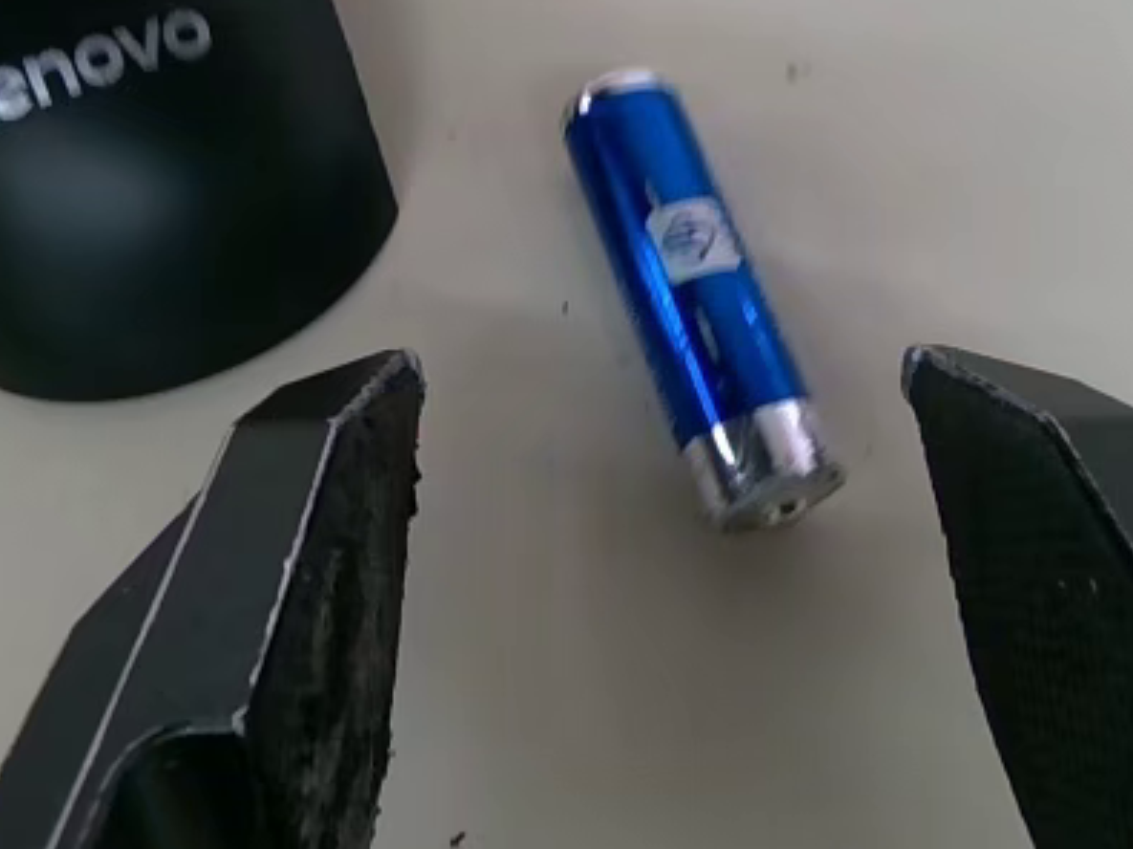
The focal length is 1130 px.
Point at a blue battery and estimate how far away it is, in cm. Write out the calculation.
Location: (695, 305)
Endpoints: (605, 79), (783, 521)
Apparent size = sqrt((783 - 605)**2 + (521 - 79)**2) = 476 px
True size ~ 5.1 cm
Distance = focal length * true size / apparent size = 1130 * 5.1 / 476 = 12.1 cm
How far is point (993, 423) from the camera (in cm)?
8.0
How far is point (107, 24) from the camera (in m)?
0.111
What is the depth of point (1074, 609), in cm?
6.8
